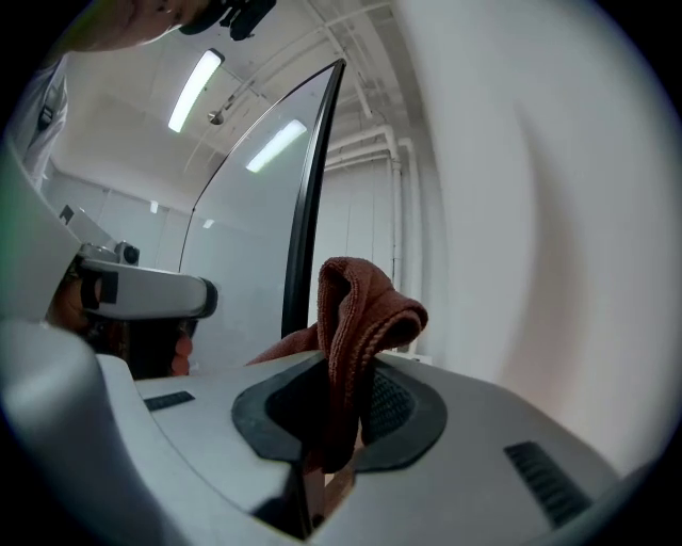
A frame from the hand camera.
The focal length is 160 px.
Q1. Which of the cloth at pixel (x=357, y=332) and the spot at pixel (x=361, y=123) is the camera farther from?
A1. The spot at pixel (x=361, y=123)

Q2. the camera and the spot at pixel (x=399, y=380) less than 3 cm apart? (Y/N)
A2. N

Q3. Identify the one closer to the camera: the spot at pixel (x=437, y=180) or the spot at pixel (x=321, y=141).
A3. The spot at pixel (x=321, y=141)

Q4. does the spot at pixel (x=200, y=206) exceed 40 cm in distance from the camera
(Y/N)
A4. Y

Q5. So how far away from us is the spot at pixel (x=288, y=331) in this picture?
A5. About 12.7 cm

